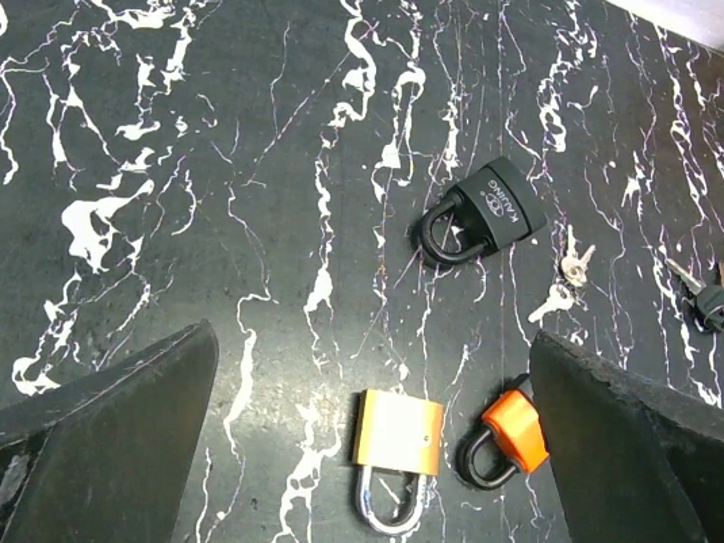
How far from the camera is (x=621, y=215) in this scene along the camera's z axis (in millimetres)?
426

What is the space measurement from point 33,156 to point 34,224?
3.8cm

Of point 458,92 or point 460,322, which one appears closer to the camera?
point 460,322

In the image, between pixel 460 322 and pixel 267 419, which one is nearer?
pixel 267 419

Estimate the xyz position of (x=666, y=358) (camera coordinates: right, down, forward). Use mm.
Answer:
(232, 66, 395)

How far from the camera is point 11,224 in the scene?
0.26 meters

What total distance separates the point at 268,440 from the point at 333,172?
16.6 cm

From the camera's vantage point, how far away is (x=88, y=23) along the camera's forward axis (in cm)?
31.0

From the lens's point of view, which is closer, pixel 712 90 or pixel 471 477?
pixel 471 477

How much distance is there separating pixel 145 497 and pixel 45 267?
19.6 centimetres

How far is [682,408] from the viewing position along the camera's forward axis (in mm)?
86

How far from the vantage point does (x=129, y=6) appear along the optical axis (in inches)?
12.71

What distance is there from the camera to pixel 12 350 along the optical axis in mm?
246

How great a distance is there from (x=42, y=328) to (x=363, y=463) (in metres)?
0.17

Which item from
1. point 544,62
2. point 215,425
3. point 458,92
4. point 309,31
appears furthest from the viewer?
point 544,62

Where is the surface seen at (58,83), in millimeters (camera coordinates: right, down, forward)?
(-166, -103, 292)

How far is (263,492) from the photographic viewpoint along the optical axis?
266 millimetres

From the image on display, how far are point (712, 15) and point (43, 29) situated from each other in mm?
623

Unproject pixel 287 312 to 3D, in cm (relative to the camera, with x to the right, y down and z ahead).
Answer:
(-4.2, 2.3, 30.0)

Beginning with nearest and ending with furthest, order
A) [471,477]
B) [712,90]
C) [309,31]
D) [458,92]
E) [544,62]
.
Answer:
[471,477], [309,31], [458,92], [544,62], [712,90]

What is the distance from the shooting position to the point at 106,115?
0.30m

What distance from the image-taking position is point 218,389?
274mm

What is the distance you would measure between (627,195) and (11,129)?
434 mm
